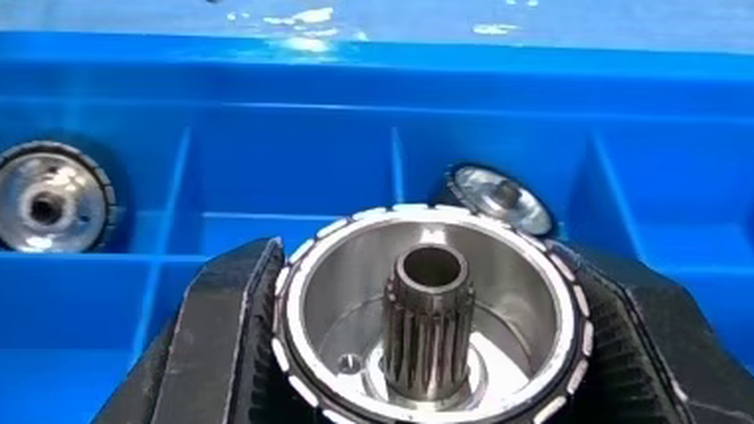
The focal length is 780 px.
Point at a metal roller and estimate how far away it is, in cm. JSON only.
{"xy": [428, 377], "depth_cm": 7.9}
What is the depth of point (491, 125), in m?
0.19
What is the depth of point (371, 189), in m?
0.20
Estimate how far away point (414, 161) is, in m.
0.20
